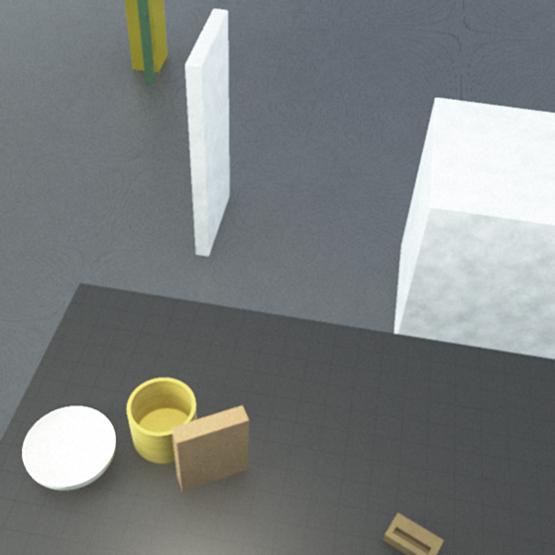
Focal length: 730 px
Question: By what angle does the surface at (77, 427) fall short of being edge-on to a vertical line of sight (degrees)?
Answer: 57 degrees

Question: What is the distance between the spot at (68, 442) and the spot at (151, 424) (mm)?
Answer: 129 mm

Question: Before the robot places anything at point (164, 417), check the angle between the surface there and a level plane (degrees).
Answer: 0 degrees

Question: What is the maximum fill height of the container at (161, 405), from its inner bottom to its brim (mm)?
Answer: 78 mm

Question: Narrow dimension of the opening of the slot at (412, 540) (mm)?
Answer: 11 mm

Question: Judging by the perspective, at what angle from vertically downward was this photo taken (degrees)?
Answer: 43 degrees

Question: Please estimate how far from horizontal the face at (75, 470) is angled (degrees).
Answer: 0 degrees

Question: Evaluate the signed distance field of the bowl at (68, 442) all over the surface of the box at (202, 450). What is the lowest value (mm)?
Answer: 96 mm

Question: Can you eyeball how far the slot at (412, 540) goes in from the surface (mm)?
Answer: 11 mm

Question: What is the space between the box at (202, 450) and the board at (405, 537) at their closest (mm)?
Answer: 227 mm

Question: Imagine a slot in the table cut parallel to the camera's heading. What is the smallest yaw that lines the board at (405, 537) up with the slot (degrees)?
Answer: 59 degrees

